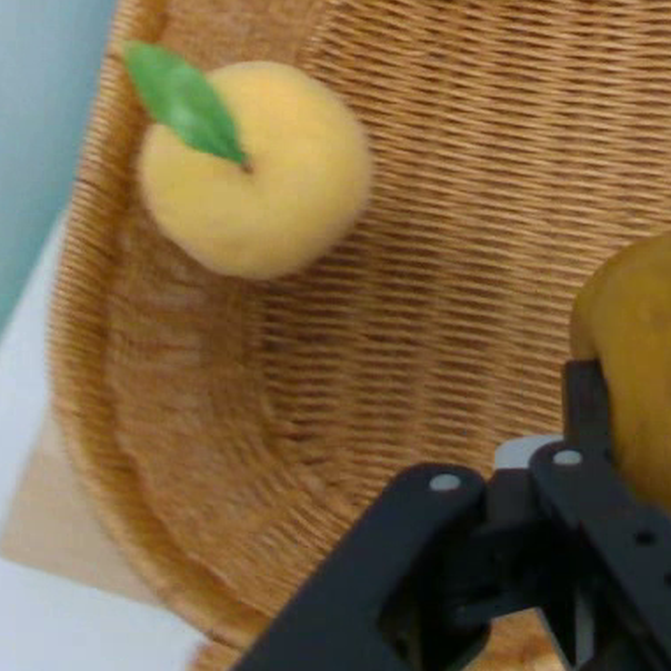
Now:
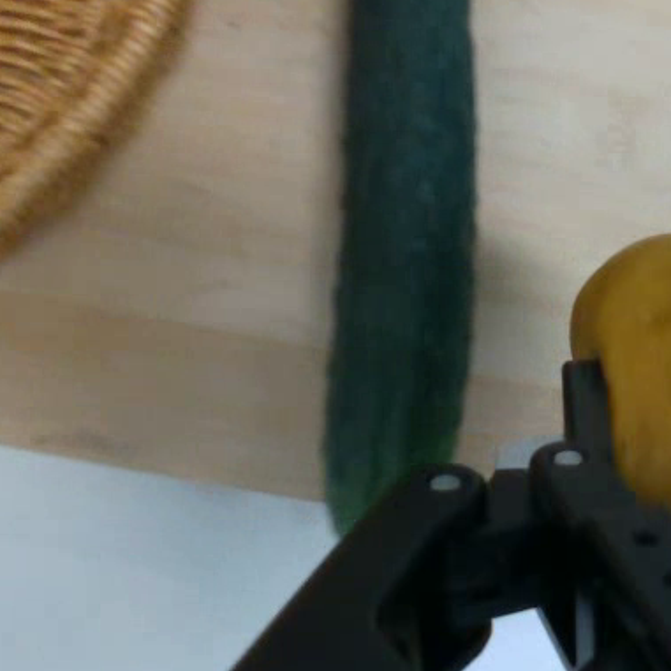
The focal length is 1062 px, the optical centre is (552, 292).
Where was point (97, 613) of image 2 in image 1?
out of view
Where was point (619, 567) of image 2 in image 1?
on the gripper
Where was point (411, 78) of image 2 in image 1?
out of view
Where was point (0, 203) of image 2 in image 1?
hidden
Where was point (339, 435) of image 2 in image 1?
out of view
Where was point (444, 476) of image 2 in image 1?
on the gripper
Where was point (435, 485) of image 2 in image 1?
on the gripper
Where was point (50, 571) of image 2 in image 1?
out of view
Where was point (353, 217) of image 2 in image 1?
out of view
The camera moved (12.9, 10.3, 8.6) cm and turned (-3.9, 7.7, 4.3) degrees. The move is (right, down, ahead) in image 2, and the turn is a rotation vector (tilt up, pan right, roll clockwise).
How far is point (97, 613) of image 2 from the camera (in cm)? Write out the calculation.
Match in image 1: out of view, so can't triangulate
Estimated depth ≈ 34.8 cm
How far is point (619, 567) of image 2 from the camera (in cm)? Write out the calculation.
Match in image 1: it moves with the camera, so can't triangulate
Estimated depth ≈ 11.3 cm
